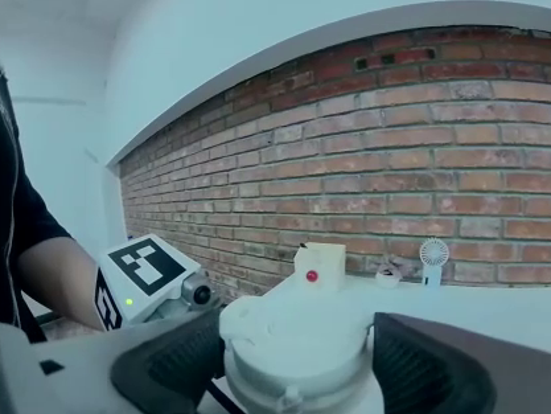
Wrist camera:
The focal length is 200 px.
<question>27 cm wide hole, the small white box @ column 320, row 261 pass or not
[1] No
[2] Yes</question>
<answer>2</answer>
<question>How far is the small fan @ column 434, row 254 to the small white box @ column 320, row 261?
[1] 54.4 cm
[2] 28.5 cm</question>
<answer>2</answer>
